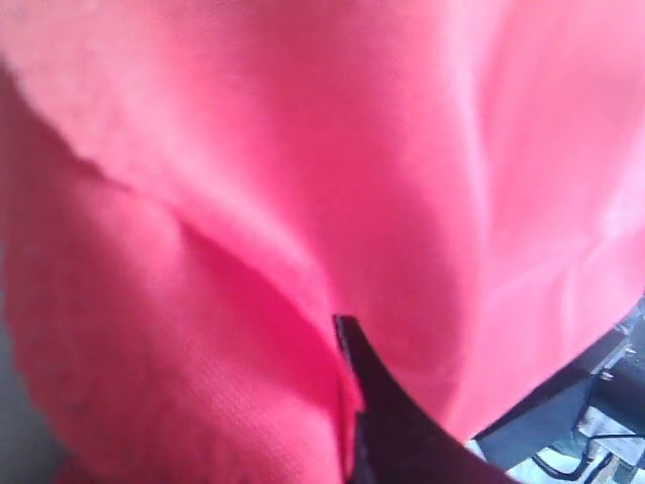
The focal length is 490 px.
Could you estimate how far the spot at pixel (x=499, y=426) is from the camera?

It's about 523 mm away.

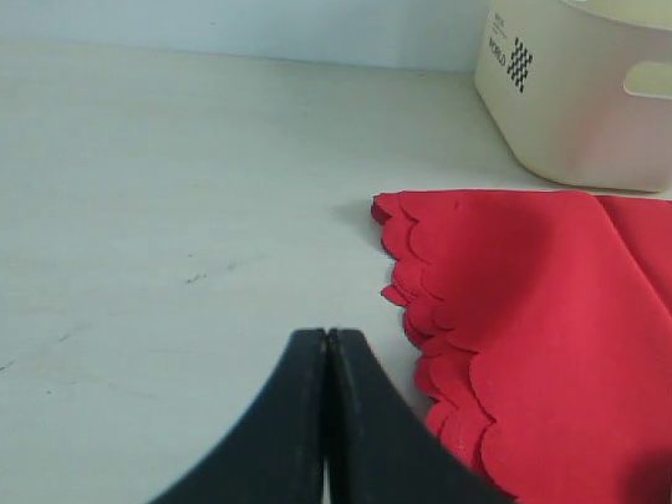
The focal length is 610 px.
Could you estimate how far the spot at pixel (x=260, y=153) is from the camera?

It's about 497 mm away.

